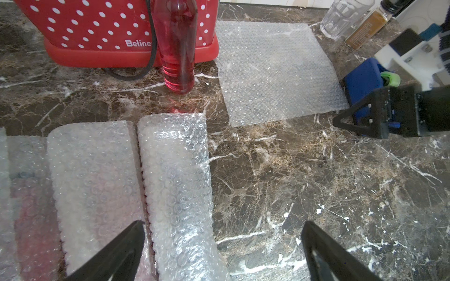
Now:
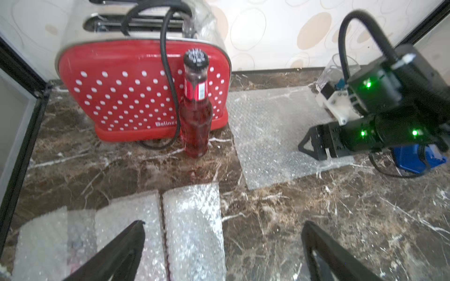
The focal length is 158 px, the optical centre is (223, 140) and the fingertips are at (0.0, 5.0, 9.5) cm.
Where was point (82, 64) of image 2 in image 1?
out of view
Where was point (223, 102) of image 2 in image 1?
[211, 29]
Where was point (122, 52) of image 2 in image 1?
out of view
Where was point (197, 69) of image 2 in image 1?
out of view
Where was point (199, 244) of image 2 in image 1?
[181, 175]
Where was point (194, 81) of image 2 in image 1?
out of view
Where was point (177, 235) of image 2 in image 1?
[155, 165]
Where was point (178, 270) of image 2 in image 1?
[157, 202]
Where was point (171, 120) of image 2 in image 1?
[146, 38]
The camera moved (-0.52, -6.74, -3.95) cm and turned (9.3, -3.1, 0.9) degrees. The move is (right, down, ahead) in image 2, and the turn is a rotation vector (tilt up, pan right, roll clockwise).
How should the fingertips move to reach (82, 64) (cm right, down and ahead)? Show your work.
Same point in image 1: out of view, so can't triangulate
Depth ≈ 19.2 cm
Right of the camera ≈ -17.2 cm
Down from the camera ≈ -8.7 cm
From the fingertips = (right, down, depth) - fingertips = (-17.2, -8.7, 19.2) - (0.0, 5.0, 9.5) = (-17.2, -13.7, 9.7) cm
Between the fingers? no
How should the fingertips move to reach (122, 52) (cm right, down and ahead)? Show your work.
Same point in image 1: out of view, so can't triangulate
Depth ≈ 19.7 cm
Right of the camera ≈ -12.5 cm
Down from the camera ≈ -10.4 cm
From the fingertips = (right, down, depth) - fingertips = (-12.5, -10.4, 19.7) - (0.0, 5.0, 9.5) = (-12.5, -15.4, 10.2) cm
Between the fingers? no
